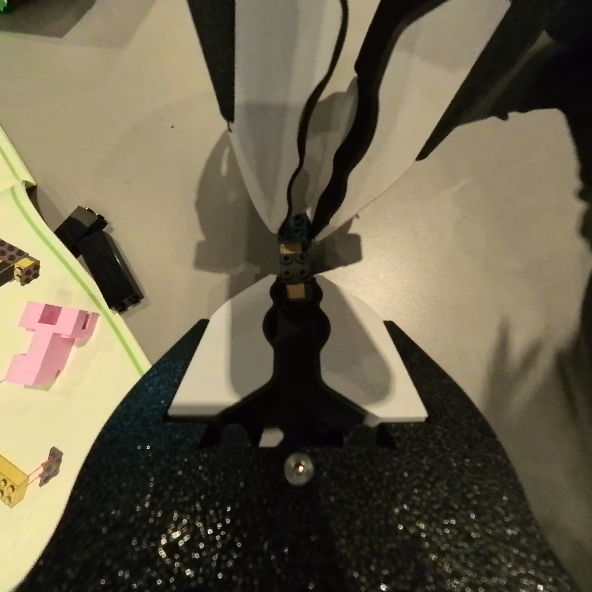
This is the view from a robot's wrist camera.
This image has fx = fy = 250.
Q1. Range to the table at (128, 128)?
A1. 7.0 in.

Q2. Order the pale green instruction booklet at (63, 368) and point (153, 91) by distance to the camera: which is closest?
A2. The pale green instruction booklet at (63, 368).

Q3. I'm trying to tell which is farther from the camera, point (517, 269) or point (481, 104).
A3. Point (481, 104).

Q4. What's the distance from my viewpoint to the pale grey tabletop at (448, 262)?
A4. 6.0 in.

